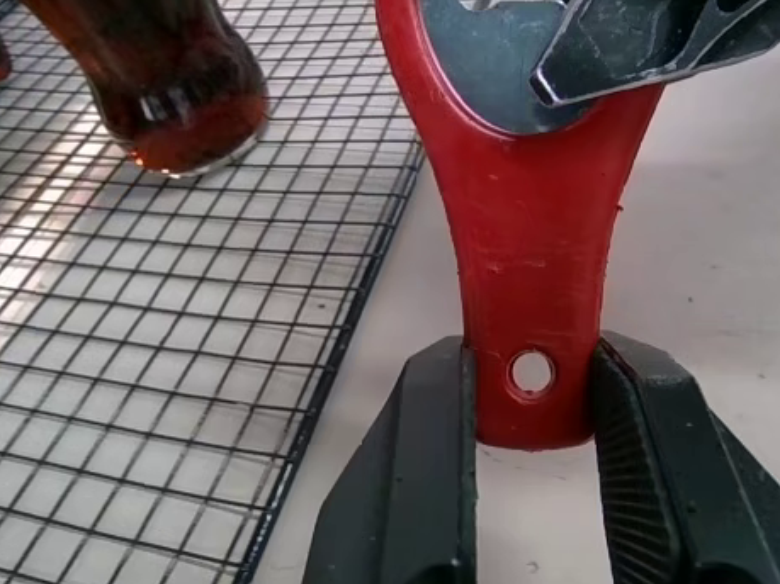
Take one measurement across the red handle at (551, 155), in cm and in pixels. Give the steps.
True span ~ 2.7 cm
Edges: (439, 182), (644, 133)
Span in the image = sqrt((644 - 439)**2 + (182 - 133)**2) = 211 px
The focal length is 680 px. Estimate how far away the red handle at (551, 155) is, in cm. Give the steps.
Depth = focal length * true span / span in the image = 680 * 2.7 / 211 = 8.7 cm
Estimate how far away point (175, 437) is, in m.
0.16
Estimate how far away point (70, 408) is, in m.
0.17
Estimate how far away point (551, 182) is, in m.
0.09
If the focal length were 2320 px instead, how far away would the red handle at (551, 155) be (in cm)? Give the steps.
Depth = focal length * true span / span in the image = 2320 * 2.7 / 211 = 29.7 cm
